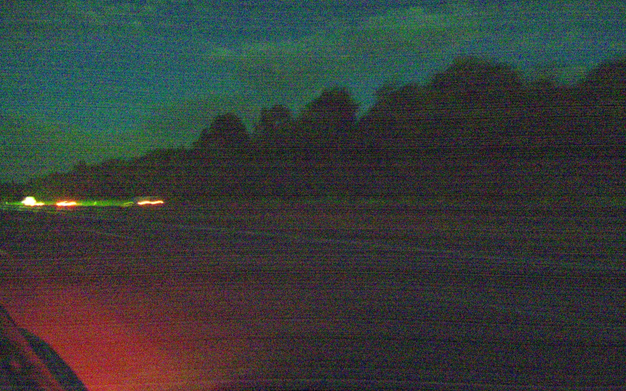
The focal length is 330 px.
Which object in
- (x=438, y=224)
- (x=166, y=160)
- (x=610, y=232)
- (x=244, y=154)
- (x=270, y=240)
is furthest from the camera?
(x=166, y=160)

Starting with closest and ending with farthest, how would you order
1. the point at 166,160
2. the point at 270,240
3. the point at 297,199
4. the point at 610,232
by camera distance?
the point at 610,232 → the point at 270,240 → the point at 297,199 → the point at 166,160

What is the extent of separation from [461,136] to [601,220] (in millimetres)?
21506

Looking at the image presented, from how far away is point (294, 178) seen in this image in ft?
141

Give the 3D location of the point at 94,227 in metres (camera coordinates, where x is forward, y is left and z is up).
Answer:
(18.66, 12.24, -1.85)

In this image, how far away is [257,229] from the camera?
1478cm

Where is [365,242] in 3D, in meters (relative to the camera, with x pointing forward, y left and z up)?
(10.35, -1.84, -1.48)

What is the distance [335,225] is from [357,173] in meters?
33.1

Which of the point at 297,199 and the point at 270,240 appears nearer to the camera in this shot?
the point at 270,240

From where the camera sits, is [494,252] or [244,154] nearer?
[494,252]

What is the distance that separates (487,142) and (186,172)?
48.0 m

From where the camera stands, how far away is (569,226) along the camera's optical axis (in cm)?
763

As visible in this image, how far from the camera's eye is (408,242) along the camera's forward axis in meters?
10.00

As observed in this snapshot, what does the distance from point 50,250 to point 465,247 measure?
12.2m

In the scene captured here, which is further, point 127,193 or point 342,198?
point 127,193

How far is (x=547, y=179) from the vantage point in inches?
1009

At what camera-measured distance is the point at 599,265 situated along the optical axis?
253 inches

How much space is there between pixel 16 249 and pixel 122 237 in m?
3.21

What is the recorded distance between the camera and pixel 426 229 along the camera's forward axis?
9837 mm

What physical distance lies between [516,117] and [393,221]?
24797mm

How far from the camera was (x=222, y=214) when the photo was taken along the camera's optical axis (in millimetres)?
16886

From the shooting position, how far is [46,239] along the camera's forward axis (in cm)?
1306

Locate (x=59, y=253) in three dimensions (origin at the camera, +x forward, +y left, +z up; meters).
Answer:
(9.30, 7.11, -1.65)
